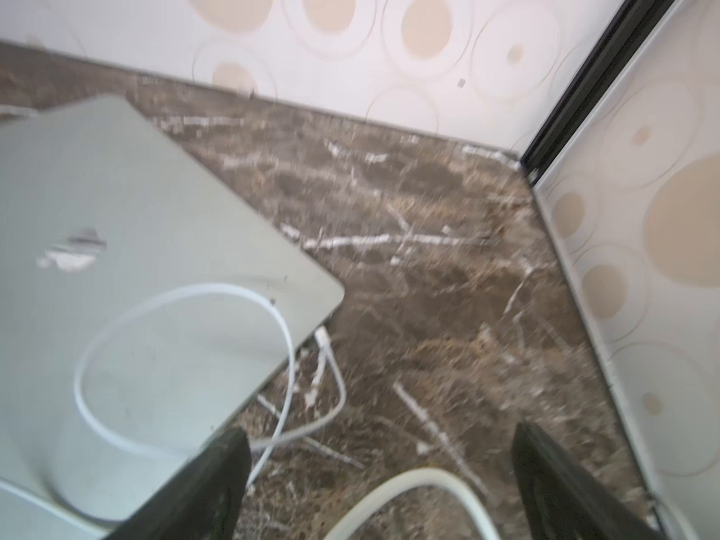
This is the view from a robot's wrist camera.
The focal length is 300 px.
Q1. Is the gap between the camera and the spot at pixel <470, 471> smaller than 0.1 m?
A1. nope

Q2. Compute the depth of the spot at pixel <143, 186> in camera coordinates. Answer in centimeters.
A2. 25.6 cm

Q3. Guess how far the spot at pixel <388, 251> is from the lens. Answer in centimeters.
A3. 27.8 cm

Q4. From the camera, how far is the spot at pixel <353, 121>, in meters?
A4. 0.382 m

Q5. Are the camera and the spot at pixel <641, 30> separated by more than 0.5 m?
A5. nope

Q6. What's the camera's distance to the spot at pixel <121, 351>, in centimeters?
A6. 18.9 cm

